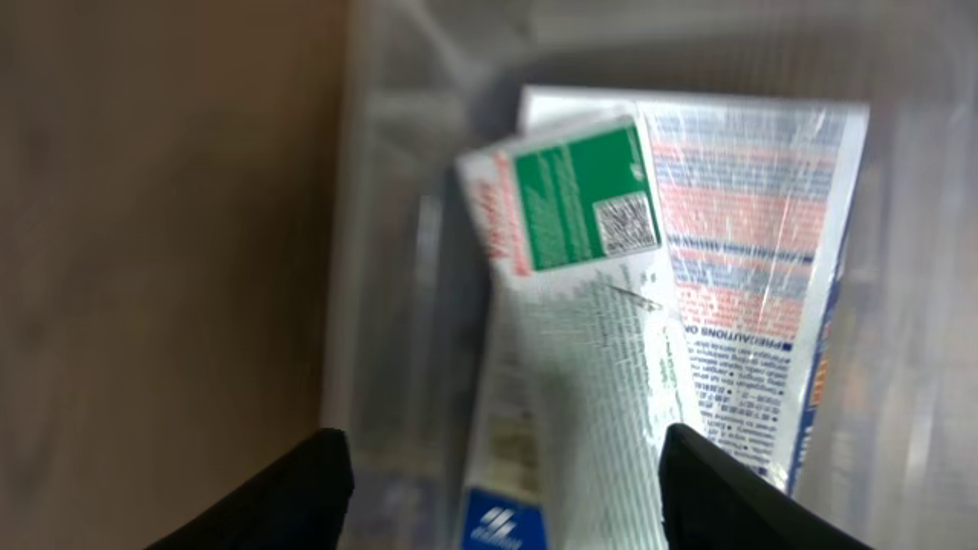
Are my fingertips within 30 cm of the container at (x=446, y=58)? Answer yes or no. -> Yes.
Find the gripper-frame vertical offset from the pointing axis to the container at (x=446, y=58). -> 6.3 cm up.
